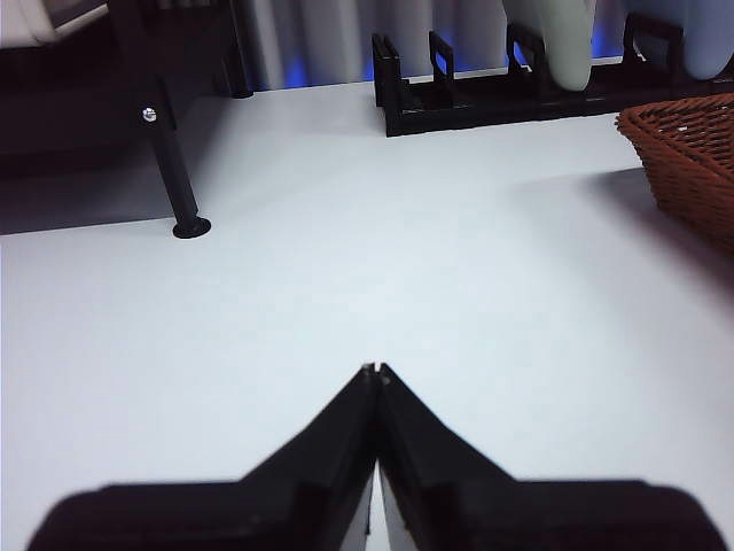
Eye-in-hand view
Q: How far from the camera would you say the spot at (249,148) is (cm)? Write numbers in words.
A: fifty-four centimetres
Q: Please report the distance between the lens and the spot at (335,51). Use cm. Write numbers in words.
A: seventy-one centimetres
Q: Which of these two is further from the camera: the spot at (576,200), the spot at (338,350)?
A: the spot at (576,200)
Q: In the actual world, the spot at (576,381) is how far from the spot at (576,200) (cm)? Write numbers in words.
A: nineteen centimetres
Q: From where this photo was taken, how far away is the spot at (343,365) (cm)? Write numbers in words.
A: twenty-seven centimetres
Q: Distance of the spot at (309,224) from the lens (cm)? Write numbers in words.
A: forty centimetres
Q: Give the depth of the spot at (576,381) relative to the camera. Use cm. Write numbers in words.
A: twenty-six centimetres
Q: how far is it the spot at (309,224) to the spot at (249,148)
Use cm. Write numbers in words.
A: nineteen centimetres
